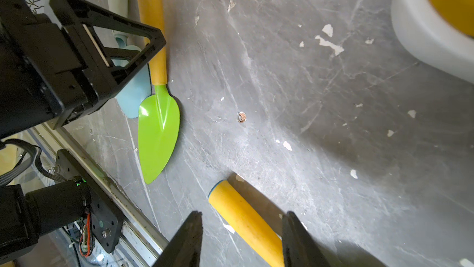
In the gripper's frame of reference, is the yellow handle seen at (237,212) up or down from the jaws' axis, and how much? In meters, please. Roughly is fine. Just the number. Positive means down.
0.06
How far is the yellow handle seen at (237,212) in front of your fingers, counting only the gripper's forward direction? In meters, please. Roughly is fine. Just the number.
0.05
